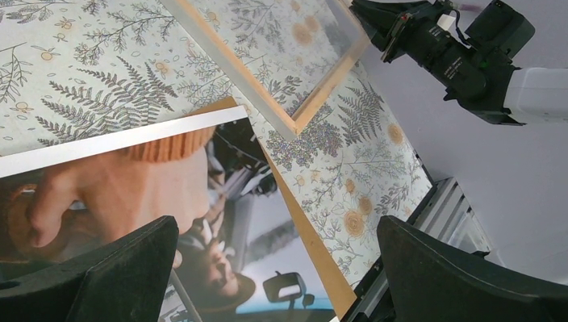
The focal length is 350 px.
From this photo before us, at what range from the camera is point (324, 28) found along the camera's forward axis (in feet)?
1.97

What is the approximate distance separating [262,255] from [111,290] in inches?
11.94

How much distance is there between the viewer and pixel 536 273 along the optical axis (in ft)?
2.19

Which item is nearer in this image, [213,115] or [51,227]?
[51,227]

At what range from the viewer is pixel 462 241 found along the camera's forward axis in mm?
645

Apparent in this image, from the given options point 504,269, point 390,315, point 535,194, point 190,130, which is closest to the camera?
point 504,269

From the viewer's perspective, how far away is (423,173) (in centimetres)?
64.4

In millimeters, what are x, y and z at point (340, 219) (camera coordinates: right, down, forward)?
(79, 81, 479)

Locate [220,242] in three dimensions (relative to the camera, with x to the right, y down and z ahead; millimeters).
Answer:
(-66, 85, 360)

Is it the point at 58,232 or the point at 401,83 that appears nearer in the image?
the point at 58,232

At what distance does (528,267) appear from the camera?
68.0 cm

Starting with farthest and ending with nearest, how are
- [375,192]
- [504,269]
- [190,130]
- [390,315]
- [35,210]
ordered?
[375,192] > [390,315] > [190,130] > [35,210] > [504,269]

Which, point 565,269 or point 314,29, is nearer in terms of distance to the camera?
point 314,29

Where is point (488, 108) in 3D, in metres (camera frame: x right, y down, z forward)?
(0.254, -0.065, 0.432)

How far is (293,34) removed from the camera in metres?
0.55

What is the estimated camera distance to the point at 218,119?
1.331 feet

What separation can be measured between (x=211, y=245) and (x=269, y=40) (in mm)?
309

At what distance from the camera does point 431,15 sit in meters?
0.50

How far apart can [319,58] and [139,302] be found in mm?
515

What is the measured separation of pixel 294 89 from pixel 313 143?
8.3cm

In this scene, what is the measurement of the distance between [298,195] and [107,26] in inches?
11.37

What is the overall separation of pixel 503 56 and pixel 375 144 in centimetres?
21.7

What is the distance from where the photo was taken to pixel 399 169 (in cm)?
60.1
